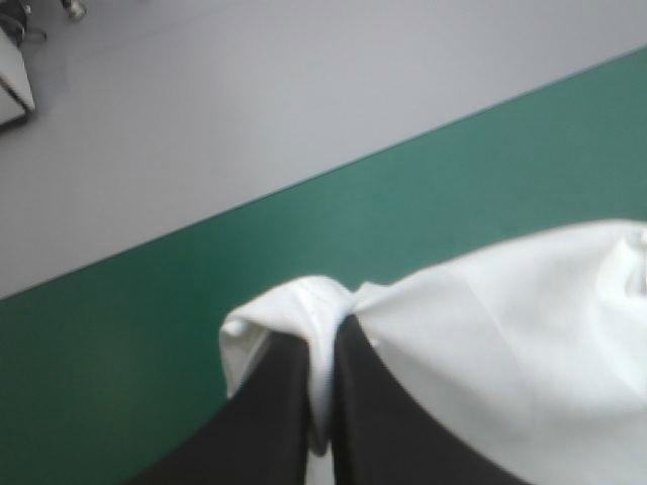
Q: How far do you reckon the T-shirt near (x=304, y=308) is from the spot at (x=324, y=377)?
A: 1.4 centimetres
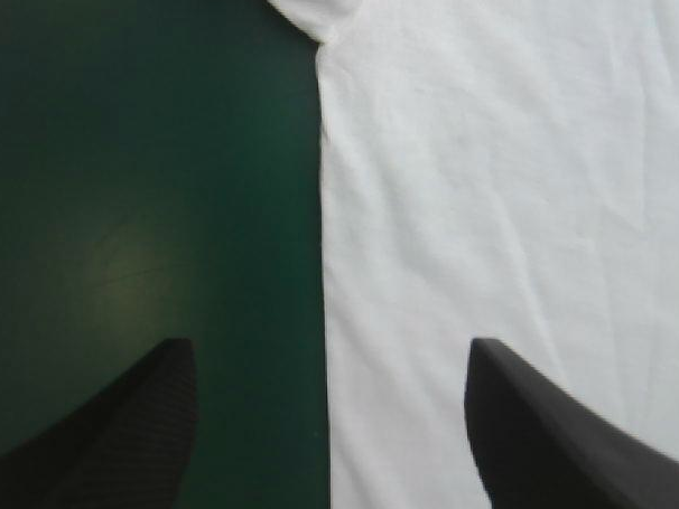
Q: How far do you reckon the spot at (x=313, y=149) is from the T-shirt near (x=513, y=192)?
A: 8.0 centimetres
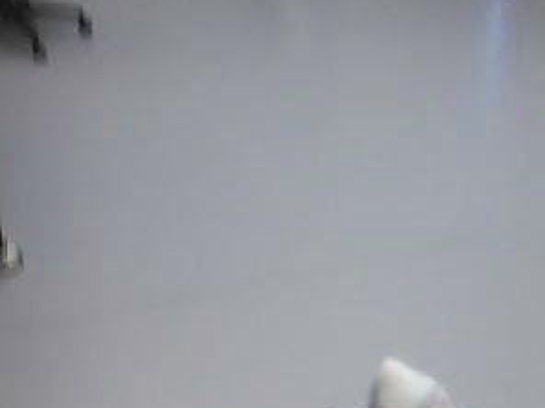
Q: How far do you reckon the spot at (x=15, y=201) is from the spot at (x=367, y=306)?
A: 114.0 centimetres
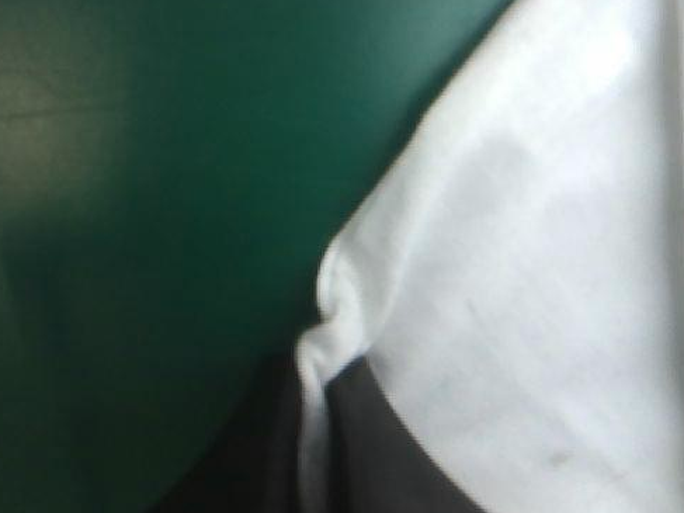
Q: How far do you reckon the spot at (x=489, y=286) is from the white T-shirt near (x=570, y=271)?
A: 1.3 centimetres
